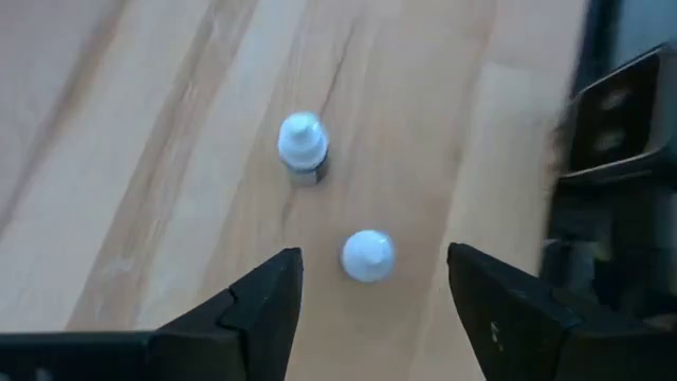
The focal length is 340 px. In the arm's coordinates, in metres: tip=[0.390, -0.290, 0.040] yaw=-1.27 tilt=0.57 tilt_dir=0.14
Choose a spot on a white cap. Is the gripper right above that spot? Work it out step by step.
White cap: pixel (367, 257)
Where the gripper would land: (372, 254)
Error right in the picture ≈ -0.002 m
Error up in the picture ≈ -0.002 m
Picture right, in the arm's axes = (cos(yaw), sin(yaw)) = (cos(-1.27), sin(-1.27)) = (0.296, -0.955)
Picture up, in the arm's axes = (-sin(yaw), cos(yaw)) = (0.955, 0.296)
Move = error right · picture right + error up · picture up = -0.002 · (0.296, -0.955) + (-0.002) · (0.955, 0.296) = (-0.003, 0.001) m
Target = tip + move = (0.390, -0.290) + (-0.003, 0.001) = (0.387, -0.289) m
Distance to move = √((-0.003)² + 0.001²) = 0.003 m
Lined up (within 0.02 m)? 0.003 < 0.02, so yes
